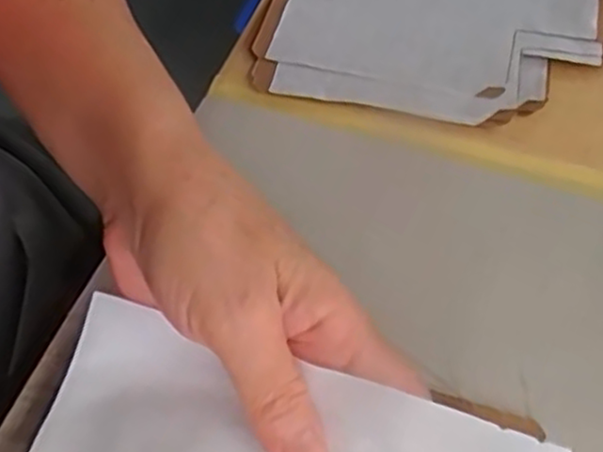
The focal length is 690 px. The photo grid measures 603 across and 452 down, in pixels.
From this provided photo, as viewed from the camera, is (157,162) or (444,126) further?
(444,126)

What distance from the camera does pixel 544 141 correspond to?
0.334 m

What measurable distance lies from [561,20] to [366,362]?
23.6cm

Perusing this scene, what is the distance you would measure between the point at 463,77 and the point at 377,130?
0.056 metres

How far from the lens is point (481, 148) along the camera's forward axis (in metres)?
0.338

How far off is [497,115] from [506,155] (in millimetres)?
22

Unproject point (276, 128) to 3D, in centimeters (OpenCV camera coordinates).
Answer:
(-1.3, -5.1, 35.6)

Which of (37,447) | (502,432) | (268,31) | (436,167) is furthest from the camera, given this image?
(268,31)

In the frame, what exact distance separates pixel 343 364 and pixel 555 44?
0.734ft

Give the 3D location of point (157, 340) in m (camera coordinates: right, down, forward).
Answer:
(-0.050, 0.040, 0.260)

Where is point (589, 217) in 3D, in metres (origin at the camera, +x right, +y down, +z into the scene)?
(0.136, -0.003, 0.311)

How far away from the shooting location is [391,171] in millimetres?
339

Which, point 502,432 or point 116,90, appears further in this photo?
point 116,90

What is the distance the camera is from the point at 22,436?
0.967ft

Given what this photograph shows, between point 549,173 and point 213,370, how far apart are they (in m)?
0.183

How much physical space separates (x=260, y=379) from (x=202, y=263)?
0.133 feet

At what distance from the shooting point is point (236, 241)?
0.757 ft

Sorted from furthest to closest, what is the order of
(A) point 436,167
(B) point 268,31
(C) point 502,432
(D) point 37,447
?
(B) point 268,31 → (A) point 436,167 → (D) point 37,447 → (C) point 502,432

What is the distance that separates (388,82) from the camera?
35.9cm

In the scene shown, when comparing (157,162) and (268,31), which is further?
(268,31)

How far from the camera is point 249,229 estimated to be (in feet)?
0.767

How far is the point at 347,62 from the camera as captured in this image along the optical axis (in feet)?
1.202

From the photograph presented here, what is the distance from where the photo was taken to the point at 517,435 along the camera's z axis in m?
0.216
